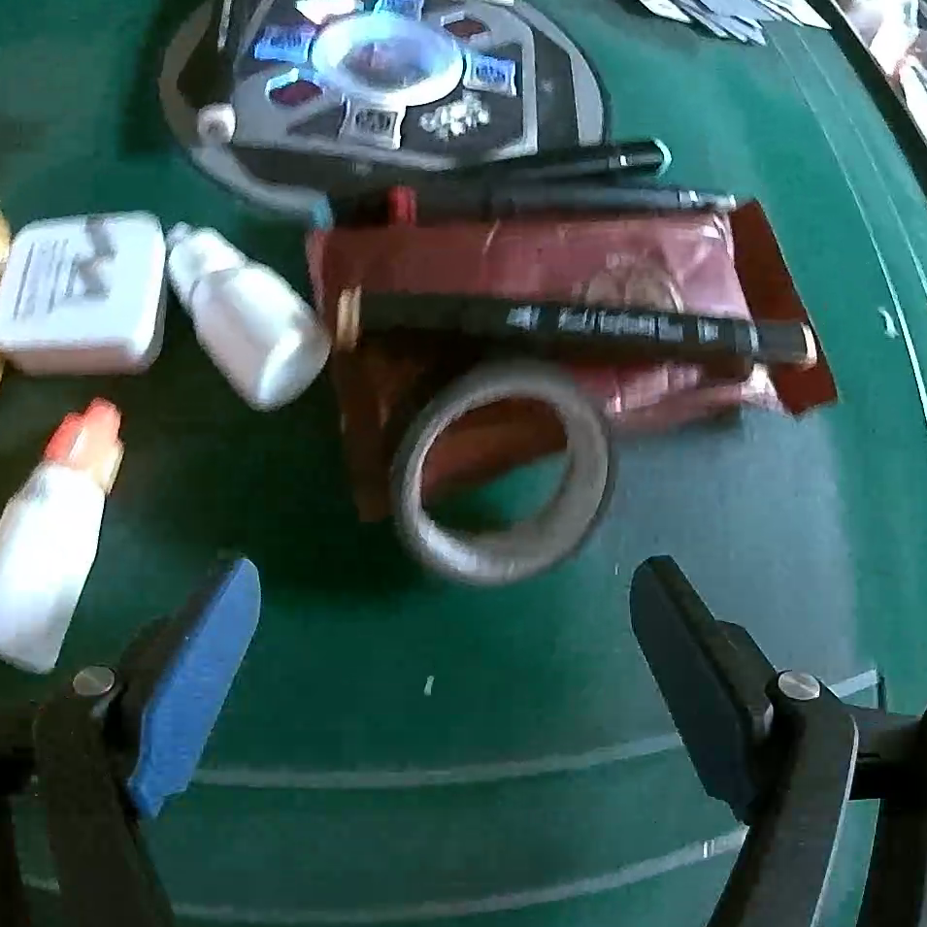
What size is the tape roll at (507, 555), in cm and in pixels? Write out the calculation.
Physical size ≈ 5.6 cm
Opposite edges: (417, 560), (584, 393)
Apparent size = √((584 − 417)² + (560 − 393)²) = 236 px
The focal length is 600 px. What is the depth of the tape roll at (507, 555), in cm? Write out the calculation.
Distance from the camera = focal length × physical size ÷ apparent size = 600 × 5.6 ÷ 236 = 14.2 cm
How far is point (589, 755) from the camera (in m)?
0.15
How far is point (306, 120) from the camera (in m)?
0.20
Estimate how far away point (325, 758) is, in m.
0.14
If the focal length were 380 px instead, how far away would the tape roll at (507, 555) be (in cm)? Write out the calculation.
Distance from the camera = focal length × physical size ÷ apparent size = 380 × 5.6 ÷ 236 = 9.0 cm
